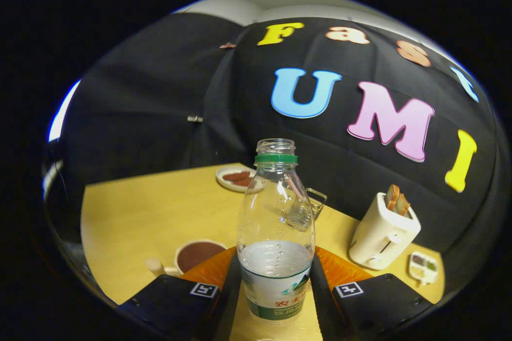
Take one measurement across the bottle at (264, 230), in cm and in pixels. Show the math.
True size ≈ 5.3 cm
Opposite edges: (238, 229), (314, 233)
Apparent size = √((314 − 238)² + (233 − 229)²) = 76 px
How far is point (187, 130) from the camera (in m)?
0.892
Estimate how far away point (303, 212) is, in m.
0.104
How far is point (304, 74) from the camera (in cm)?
58.2
